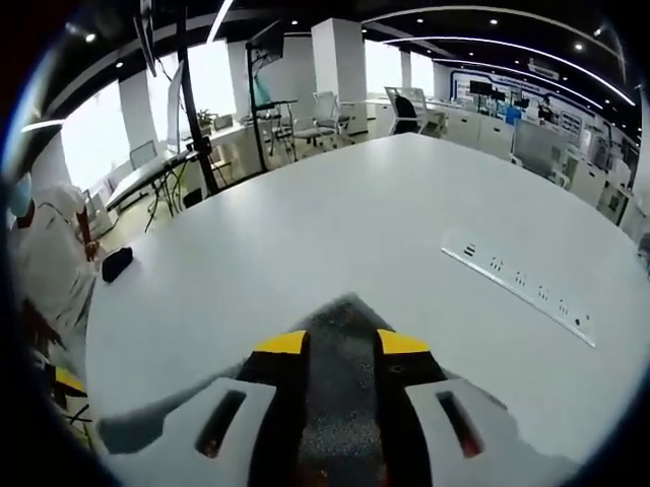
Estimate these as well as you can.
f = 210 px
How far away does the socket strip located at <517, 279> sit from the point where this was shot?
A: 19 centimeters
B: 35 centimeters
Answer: A
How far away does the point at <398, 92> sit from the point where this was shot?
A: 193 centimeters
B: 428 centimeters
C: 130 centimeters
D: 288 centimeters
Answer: A
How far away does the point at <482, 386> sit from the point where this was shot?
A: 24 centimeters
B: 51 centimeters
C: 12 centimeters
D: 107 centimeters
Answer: C
